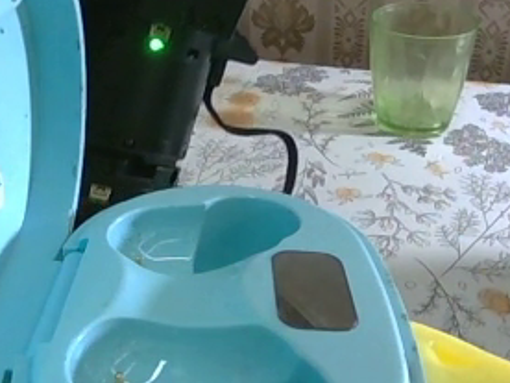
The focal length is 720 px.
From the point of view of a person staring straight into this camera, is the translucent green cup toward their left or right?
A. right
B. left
B
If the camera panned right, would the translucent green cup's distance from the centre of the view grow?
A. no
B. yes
A
